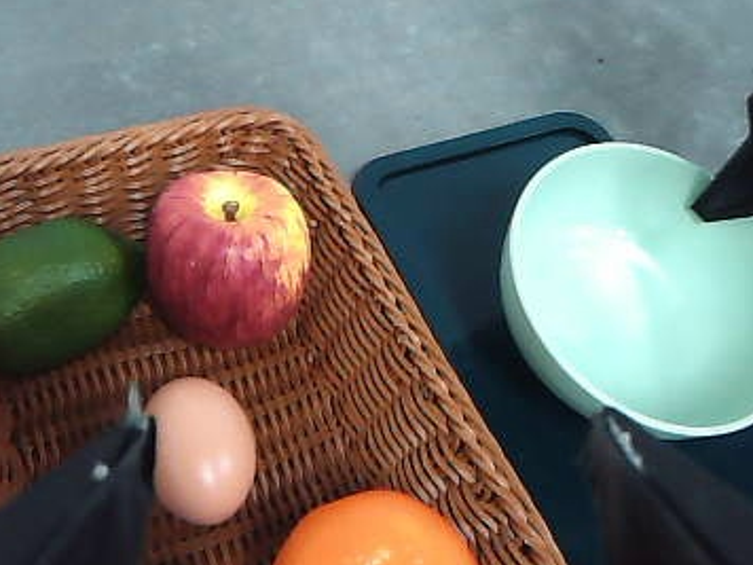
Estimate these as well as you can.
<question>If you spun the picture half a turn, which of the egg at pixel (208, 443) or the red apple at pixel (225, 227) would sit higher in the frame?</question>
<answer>The egg</answer>
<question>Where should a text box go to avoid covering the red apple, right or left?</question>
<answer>Right</answer>
